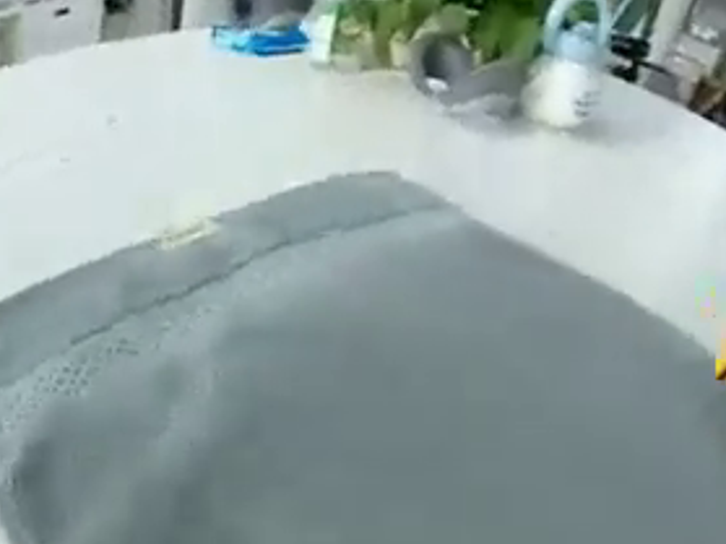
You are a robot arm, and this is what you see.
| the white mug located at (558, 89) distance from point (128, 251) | 58.8cm. |
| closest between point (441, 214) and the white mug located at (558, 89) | Point (441, 214). |
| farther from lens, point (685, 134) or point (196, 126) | Point (685, 134). |
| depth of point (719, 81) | 576.5cm. |
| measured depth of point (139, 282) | 28.6cm. |
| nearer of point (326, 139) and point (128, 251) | Point (128, 251). |
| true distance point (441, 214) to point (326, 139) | 16.4cm. |
